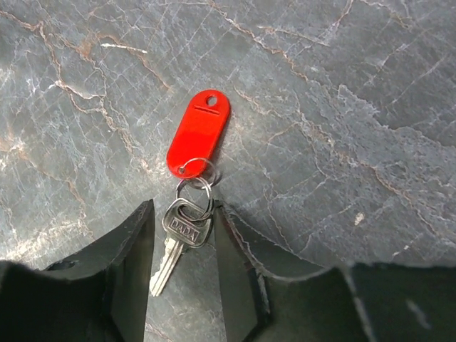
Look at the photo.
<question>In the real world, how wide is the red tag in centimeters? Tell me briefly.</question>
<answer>The red tag is roughly 2.2 cm across.</answer>
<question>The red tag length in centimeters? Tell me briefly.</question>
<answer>The longest measurement of the red tag is around 4.8 cm.</answer>
